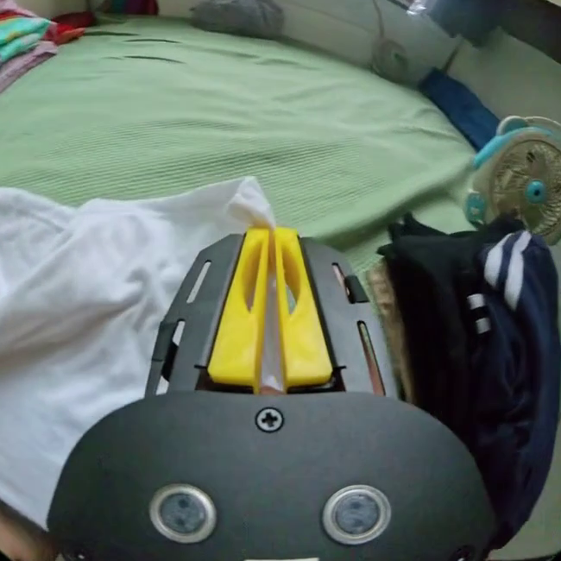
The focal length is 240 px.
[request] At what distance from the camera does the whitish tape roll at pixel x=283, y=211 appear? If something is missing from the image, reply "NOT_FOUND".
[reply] NOT_FOUND
